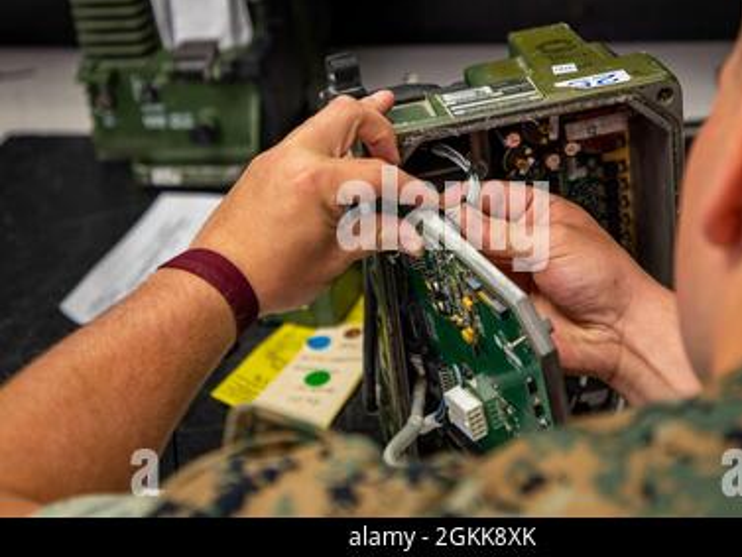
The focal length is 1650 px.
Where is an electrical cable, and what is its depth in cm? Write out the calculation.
Position in the image: (463, 168)
Edge pixels: (443, 144), (479, 199)
Size in the image = √((479 - 443)² + (199 - 144)²) = 66 px
Real size ≈ 4.4 cm
Distance = focal length · real size / size in the image = 1650 · 4.4 / 66 = 110.0 cm
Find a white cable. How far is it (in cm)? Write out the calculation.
Position in the image: (412, 424)
Edge pixels: (396, 465), (424, 367)
Size in the image = √((424 - 396)² + (465 - 367)²) = 102 px
Real size ≈ 7.1 cm
Distance = focal length · real size / size in the image = 1650 · 7.1 / 102 = 114.9 cm
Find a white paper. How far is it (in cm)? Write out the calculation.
Position in the image: (140, 252)
Edge pixels: (69, 317), (209, 193)
Size in the image = √((209 - 69)² + (317 - 193)²) = 187 px
Real size ≈ 17.2 cm
Distance = focal length · real size / size in the image = 1650 · 17.2 / 187 = 151.8 cm
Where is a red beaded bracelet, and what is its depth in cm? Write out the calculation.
Position in the image: (221, 282)
Edge pixels: (185, 250), (256, 315)
Size in the image = √((256 - 185)² + (315 - 250)²) = 96 px
Real size ≈ 6.4 cm
Distance = focal length · real size / size in the image = 1650 · 6.4 / 96 = 110.0 cm
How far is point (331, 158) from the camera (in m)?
1.11
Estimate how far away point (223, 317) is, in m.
1.08
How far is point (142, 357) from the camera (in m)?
1.04
